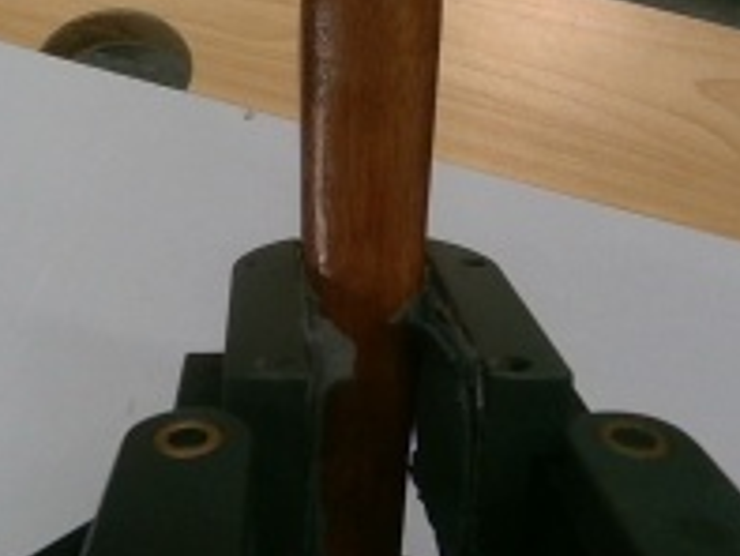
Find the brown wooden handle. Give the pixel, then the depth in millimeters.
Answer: <366, 152>, 87 mm
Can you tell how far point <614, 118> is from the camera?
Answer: roughly 263 mm
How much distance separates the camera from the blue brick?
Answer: This image doesn't seem to have a blue brick in it.
